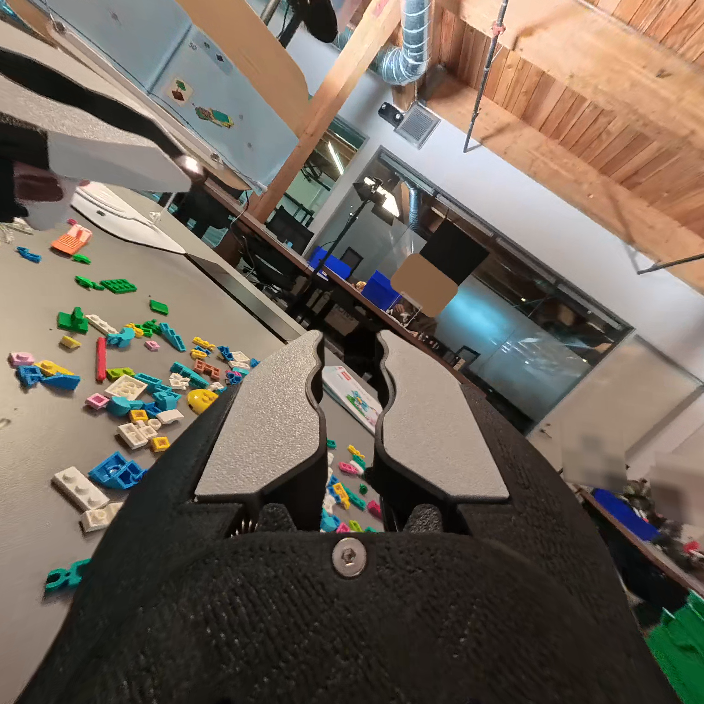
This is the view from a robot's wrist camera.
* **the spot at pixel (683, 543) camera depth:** 1.95 metres
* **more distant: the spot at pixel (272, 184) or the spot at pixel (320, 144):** the spot at pixel (320, 144)
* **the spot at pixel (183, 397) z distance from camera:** 0.23 metres
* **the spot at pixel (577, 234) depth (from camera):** 3.38 metres
